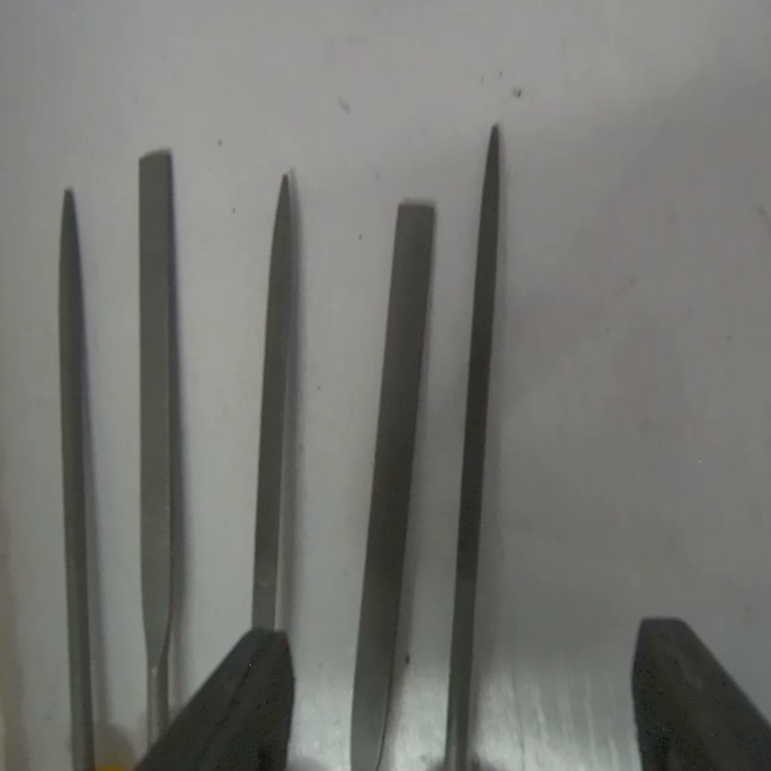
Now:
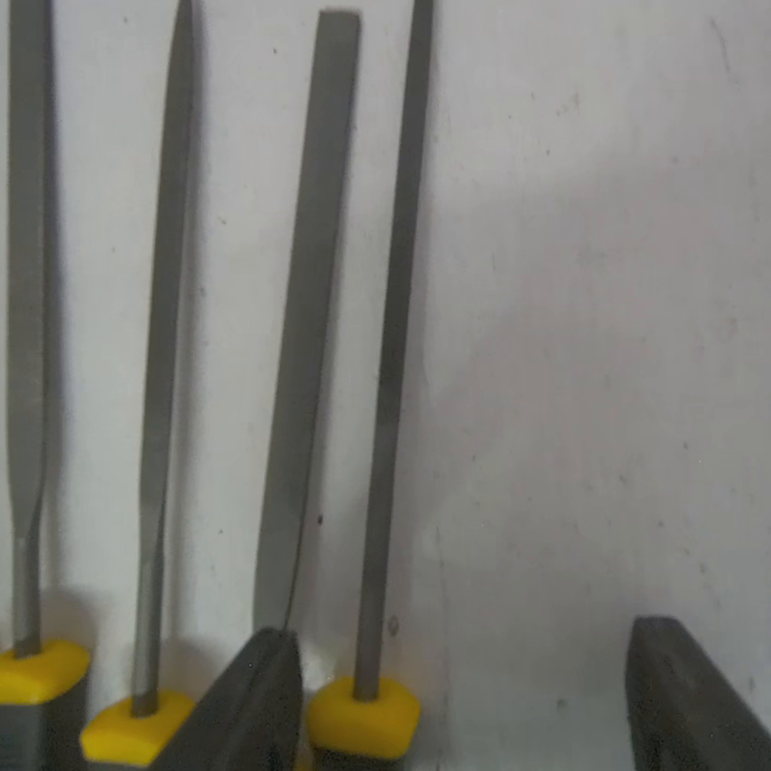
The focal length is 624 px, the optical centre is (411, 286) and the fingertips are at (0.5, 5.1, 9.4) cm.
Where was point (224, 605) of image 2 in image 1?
[324, 731]
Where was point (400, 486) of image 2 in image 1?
[479, 632]
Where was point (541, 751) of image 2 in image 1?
out of view
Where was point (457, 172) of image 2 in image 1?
[524, 347]
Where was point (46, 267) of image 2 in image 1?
[171, 427]
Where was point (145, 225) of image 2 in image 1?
[252, 390]
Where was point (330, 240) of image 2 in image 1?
[411, 407]
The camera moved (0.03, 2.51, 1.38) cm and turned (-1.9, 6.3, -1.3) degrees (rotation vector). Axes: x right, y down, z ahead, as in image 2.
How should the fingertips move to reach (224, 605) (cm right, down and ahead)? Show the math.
Match in image 1: (324, 731)
Lens distortion: small, but non-square pixels can throw off triangulation
Depth ≈ 10.7 cm
Right of the camera ≈ -3.2 cm
Down from the camera ≈ 5.1 cm
Offset = (right, down, depth) - fingertips = (-3.2, 5.1, 10.7) - (0.5, 5.1, 9.4) = (-3.7, 0.0, 1.3) cm
Between the fingers? maybe
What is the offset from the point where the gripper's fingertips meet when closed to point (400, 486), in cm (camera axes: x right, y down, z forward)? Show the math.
Match in image 1: (479, 632)
Lens distortion: small, but non-square pixels can throw off triangulation
Depth ≈ 10.4 cm
Right of the camera ≈ -0.2 cm
Down from the camera ≈ 3.1 cm
Offset = (right, down, depth) - fingertips = (-0.2, 3.1, 10.4) - (0.5, 5.1, 9.4) = (-0.7, -2.0, 1.0) cm
Between the fingers? no
